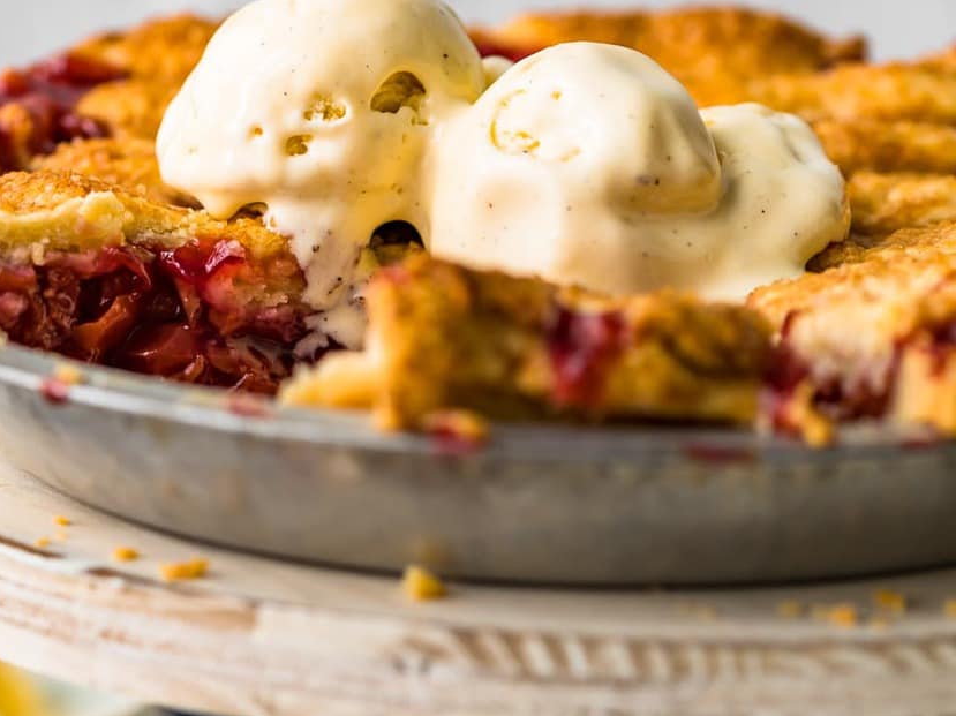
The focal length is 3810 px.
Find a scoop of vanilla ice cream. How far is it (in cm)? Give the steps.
Pixel: (629, 182)
Edges: (434, 158), (844, 208)
Apparent span = sqrt((844 - 434)^2 + (208 - 158)^2) = 413 px
Actual span: about 6.6 cm
Distance = focal length * actual span / apparent span = 3810 * 6.6 / 413 = 60.9 cm
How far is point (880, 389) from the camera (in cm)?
55.7
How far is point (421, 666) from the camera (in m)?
0.532
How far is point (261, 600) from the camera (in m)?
0.545
